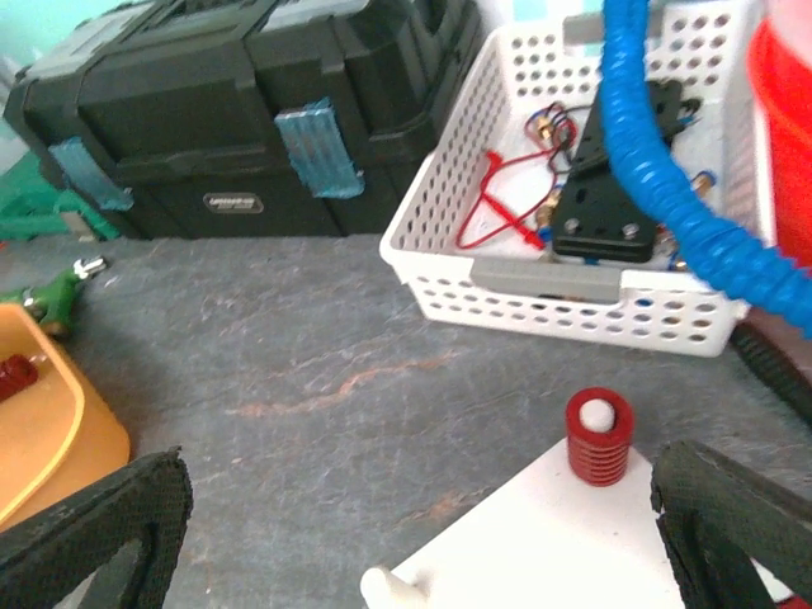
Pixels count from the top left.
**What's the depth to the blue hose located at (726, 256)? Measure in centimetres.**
The blue hose located at (726, 256) sits about 20.8 cm away.

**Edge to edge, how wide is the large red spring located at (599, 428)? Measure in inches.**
It measures about 1.0 in.

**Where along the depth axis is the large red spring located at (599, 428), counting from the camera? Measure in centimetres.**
About 21.7 cm from the camera.

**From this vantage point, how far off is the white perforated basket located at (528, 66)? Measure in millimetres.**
456 mm, roughly.

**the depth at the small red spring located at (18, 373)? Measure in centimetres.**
Looks like 43.4 cm.

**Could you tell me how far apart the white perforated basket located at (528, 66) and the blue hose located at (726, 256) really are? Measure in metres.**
Roughly 0.320 m in a straight line.

